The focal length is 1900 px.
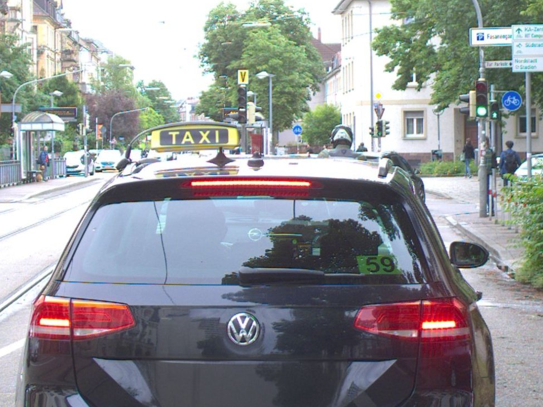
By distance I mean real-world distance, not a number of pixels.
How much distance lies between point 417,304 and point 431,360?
0.20 metres

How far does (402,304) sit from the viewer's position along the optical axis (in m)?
6.35

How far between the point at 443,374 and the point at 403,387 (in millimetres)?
158

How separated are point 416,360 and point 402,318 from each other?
15cm

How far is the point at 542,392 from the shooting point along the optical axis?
1238 centimetres

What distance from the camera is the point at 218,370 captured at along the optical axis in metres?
6.38

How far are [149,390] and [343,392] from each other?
25.7 inches

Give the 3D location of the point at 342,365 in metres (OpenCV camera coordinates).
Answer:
(0.24, 0.53, 6.33)

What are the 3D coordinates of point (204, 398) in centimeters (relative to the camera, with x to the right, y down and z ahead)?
(-22, 65, 639)

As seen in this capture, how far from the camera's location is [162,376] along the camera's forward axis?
6302 mm

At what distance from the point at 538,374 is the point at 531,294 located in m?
7.67

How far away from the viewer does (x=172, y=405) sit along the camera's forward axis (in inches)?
242

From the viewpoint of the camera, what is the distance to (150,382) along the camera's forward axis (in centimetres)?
640

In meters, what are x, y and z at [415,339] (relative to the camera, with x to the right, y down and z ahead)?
(0.49, 0.46, 6.43)

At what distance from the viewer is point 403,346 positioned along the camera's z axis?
633cm

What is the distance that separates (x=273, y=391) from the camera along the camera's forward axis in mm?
6353

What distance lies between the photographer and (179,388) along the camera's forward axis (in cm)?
635
